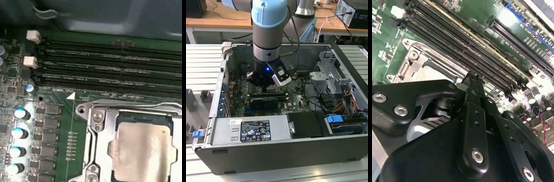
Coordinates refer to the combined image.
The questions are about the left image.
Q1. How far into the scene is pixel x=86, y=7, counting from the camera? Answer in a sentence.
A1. The camera is separated from pixel x=86, y=7 by 18.1 cm.

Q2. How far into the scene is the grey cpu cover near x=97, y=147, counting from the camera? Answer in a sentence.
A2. The camera is separated from the grey cpu cover near x=97, y=147 by 18.0 cm.

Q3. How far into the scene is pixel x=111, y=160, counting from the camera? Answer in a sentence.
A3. The camera is separated from pixel x=111, y=160 by 17.7 cm.

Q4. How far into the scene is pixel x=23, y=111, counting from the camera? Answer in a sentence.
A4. The camera is separated from pixel x=23, y=111 by 18.2 cm.

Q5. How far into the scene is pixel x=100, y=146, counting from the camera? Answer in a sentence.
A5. The camera is separated from pixel x=100, y=146 by 18.0 cm.

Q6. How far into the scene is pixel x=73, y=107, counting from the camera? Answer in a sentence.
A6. The camera is separated from pixel x=73, y=107 by 19.2 cm.

